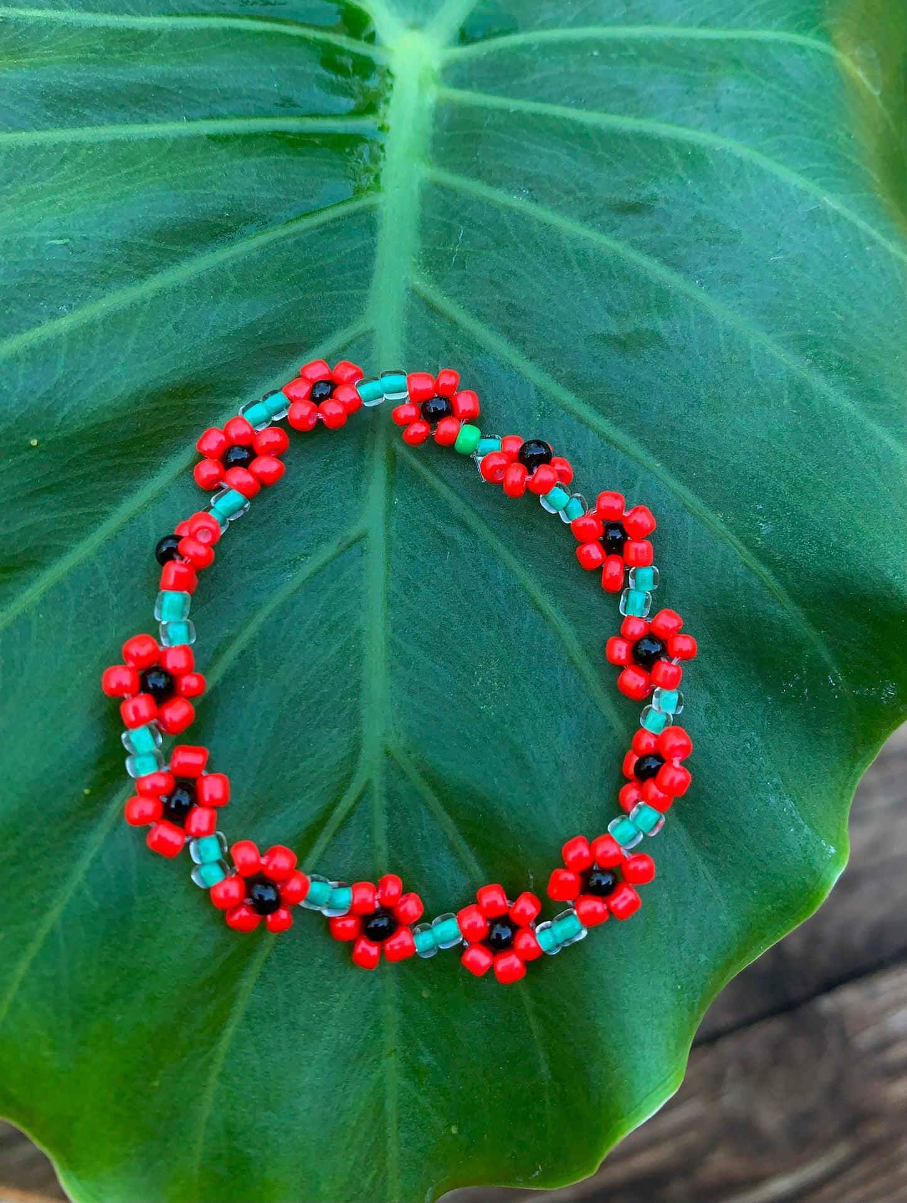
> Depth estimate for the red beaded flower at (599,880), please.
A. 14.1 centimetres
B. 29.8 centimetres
A. 14.1 centimetres
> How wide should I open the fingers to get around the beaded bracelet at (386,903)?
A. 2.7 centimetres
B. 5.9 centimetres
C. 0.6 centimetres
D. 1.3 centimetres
B. 5.9 centimetres
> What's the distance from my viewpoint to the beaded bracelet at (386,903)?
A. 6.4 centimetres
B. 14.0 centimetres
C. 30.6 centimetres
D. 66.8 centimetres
B. 14.0 centimetres
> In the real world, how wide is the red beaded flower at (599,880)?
1.1 centimetres
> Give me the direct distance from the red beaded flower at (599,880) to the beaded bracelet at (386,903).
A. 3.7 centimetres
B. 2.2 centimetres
B. 2.2 centimetres
